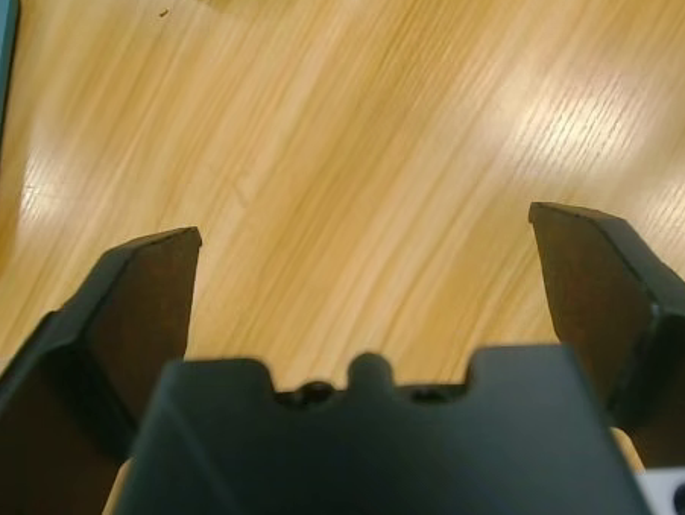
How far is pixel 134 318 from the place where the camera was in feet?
0.301

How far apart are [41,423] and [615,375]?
3.83 inches

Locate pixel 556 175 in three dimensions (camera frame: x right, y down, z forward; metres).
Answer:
(0.124, -0.047, 0.255)

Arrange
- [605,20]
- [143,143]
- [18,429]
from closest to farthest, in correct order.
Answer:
[18,429] < [605,20] < [143,143]

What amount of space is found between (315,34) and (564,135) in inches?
6.46

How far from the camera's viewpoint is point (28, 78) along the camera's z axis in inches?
12.89

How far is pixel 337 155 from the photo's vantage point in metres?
0.282

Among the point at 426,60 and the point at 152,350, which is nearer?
the point at 152,350

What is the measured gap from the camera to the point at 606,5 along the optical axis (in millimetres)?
251

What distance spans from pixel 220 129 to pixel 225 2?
83mm

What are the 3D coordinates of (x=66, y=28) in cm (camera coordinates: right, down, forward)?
(-19.1, -15.9, 32.2)

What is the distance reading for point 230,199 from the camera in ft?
0.969

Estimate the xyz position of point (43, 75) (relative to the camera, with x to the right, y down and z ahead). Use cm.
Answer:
(-20.8, -12.7, 32.5)

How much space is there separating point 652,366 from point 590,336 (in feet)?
0.054

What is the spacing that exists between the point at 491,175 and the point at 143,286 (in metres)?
0.218

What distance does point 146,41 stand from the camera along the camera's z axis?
30.9cm

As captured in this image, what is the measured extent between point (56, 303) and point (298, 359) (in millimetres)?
174

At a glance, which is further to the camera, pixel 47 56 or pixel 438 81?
pixel 47 56

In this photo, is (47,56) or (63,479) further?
(47,56)

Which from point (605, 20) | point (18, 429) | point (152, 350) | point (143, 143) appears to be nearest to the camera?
point (18, 429)

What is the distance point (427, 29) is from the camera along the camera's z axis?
272mm

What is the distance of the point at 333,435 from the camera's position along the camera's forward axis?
49 mm

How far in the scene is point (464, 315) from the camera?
0.868 feet
